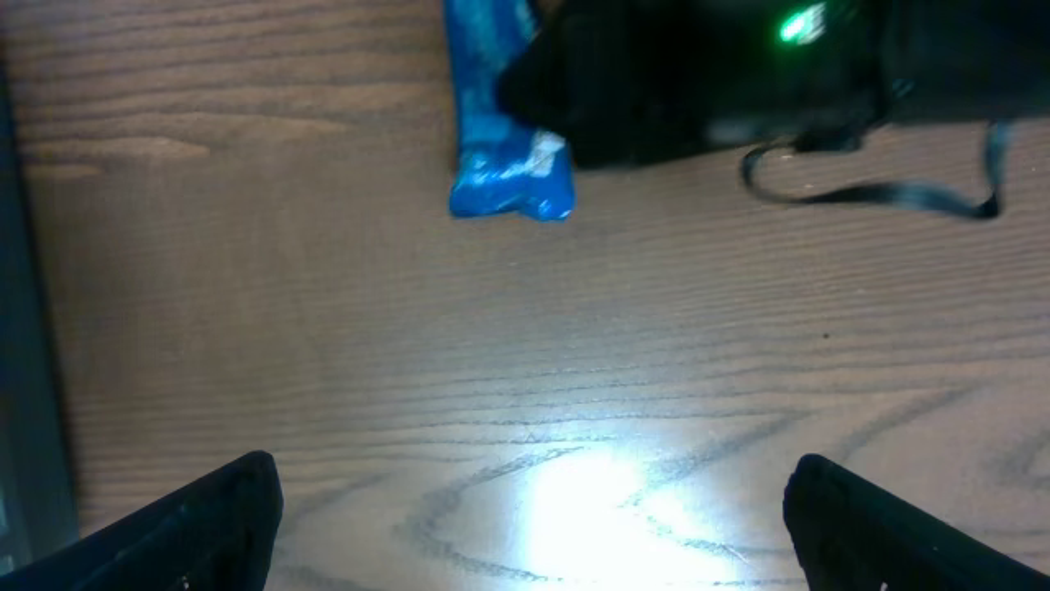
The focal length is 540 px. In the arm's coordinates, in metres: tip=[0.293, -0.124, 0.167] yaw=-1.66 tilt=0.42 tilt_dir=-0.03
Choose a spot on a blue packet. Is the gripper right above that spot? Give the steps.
Blue packet: pixel (515, 164)
Where the gripper would land: (537, 351)
Gap right in the image ≈ -0.010 m
Gap up in the image ≈ 0.087 m
Image right, in the arm's axes = (cos(yaw), sin(yaw)) = (cos(-1.66), sin(-1.66)) = (-0.089, -0.996)
Image up, in the arm's axes = (-sin(yaw), cos(yaw)) = (0.996, -0.089)
Move = gap right × image right + gap up × image up = -0.010 × (-0.089, -0.996) + 0.087 × (0.996, -0.089) = (0.088, 0.002) m
New position = tip + move = (0.293, -0.124) + (0.088, 0.002) = (0.381, -0.122) m
Distance to move = √(0.088² + 0.002²) = 0.088 m
Lined up (within 0.02 m)? 0.088 ≥ 0.02, so no
